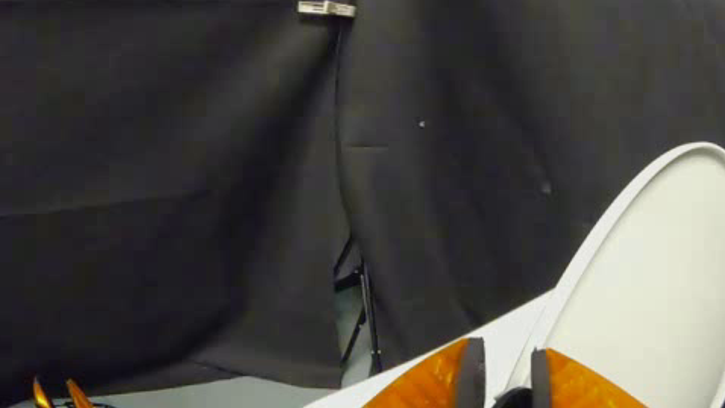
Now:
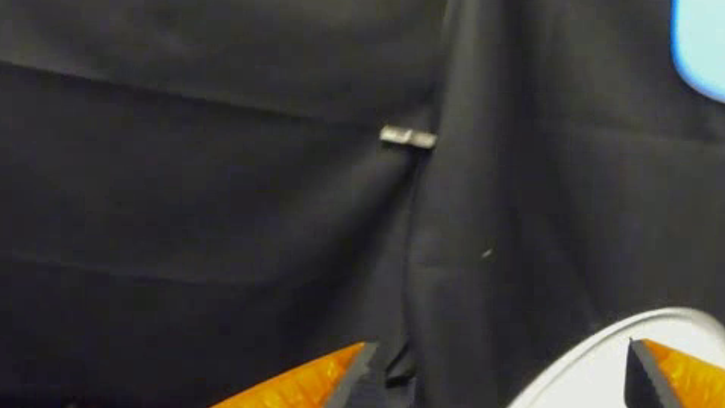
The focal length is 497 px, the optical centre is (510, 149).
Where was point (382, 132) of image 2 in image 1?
[298, 6]
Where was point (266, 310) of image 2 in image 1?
[201, 219]
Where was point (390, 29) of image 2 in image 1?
out of view
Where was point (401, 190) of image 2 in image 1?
[324, 66]
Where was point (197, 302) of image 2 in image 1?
[130, 224]
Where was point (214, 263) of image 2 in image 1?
[139, 176]
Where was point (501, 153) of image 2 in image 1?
[425, 21]
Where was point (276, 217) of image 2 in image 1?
[196, 115]
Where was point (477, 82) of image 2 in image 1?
out of view
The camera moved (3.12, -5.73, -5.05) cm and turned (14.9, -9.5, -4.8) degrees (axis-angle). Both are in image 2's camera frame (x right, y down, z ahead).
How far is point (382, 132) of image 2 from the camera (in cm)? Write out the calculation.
Match in image 1: (298, 6)
Lens distortion: too large to triangulate
Estimated depth ≈ 106.0 cm
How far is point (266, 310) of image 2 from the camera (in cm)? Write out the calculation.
Match in image 1: (201, 219)
Lens distortion: too large to triangulate
Estimated depth ≈ 93.6 cm
